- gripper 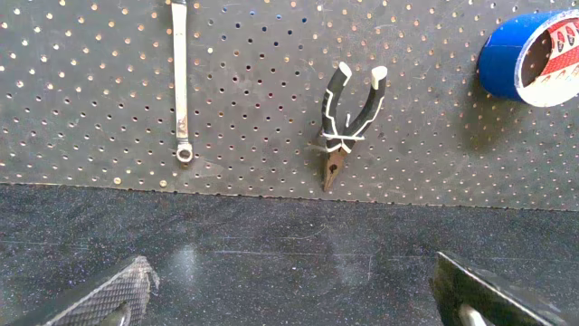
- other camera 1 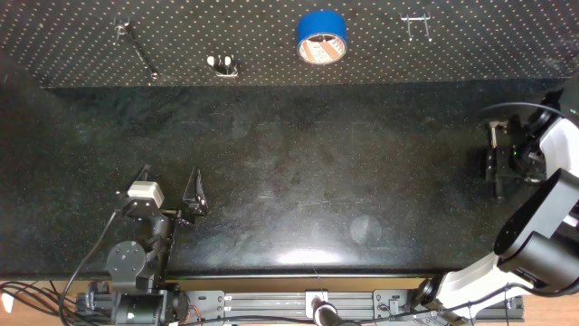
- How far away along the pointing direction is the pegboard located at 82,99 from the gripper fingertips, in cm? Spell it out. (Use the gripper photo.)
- twenty-one centimetres
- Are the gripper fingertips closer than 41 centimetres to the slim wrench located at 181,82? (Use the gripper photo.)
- yes
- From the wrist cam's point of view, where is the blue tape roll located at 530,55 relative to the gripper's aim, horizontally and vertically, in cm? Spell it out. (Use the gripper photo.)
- right twenty-four centimetres, up four centimetres
